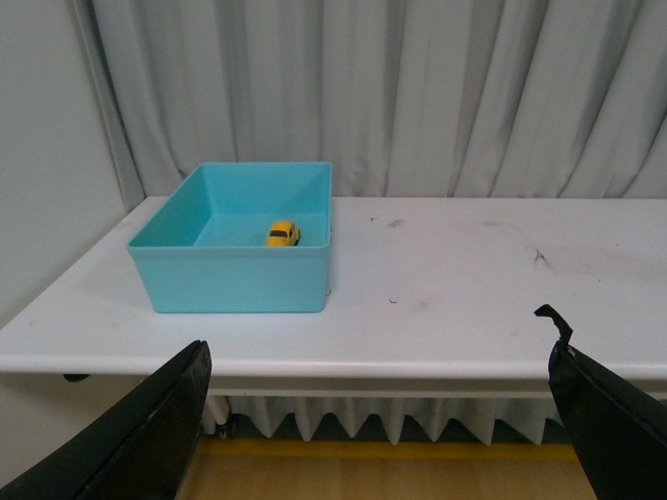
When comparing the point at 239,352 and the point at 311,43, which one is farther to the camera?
the point at 311,43

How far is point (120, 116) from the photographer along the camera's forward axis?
72.9 cm

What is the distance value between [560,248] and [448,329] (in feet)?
1.012

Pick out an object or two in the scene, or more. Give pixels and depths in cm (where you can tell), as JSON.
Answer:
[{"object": "yellow beetle toy", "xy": [281, 231], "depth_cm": 63.7}, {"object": "turquoise bin", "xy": [238, 278]}]

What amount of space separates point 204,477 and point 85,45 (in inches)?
36.04

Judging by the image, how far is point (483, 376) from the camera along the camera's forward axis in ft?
1.443

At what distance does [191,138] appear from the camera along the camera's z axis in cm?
74.7

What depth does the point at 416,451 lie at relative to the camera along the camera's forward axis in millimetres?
1016

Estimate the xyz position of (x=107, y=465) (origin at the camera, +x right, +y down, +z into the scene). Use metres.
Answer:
(-0.035, 0.032, 0.063)

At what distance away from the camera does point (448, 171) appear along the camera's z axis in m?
0.749

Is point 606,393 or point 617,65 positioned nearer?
point 606,393

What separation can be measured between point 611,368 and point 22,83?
2.607 ft

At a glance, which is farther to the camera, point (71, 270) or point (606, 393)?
point (71, 270)

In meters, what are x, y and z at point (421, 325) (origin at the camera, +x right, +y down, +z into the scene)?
(0.108, 0.085, 0.507)

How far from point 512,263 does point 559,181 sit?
22.5 cm

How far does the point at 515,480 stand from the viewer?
3.163ft

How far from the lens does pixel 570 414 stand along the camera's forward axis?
3.65 inches

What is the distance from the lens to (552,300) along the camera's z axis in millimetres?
549
